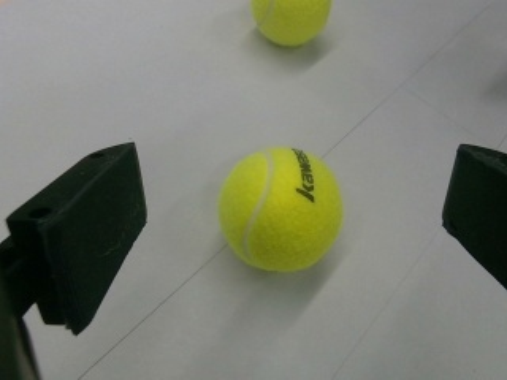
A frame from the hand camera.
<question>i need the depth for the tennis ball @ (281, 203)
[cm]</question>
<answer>approximately 15.7 centimeters</answer>
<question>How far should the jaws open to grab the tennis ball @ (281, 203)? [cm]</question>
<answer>approximately 6.1 centimeters</answer>
